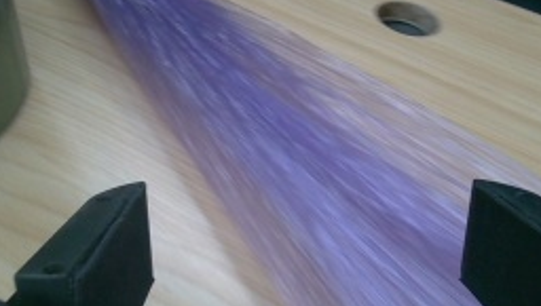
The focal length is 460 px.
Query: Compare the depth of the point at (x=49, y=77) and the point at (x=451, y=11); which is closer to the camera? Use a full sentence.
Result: Measured from the camera, the closer of the point at (x=49, y=77) and the point at (x=451, y=11) is the point at (x=49, y=77).
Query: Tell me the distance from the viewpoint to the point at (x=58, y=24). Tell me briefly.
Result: The scene depth at the point at (x=58, y=24) is 300mm.
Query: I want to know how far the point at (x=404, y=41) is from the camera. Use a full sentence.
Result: In this image, the depth of the point at (x=404, y=41) is roughly 333mm.
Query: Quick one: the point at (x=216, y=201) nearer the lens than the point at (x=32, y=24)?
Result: yes
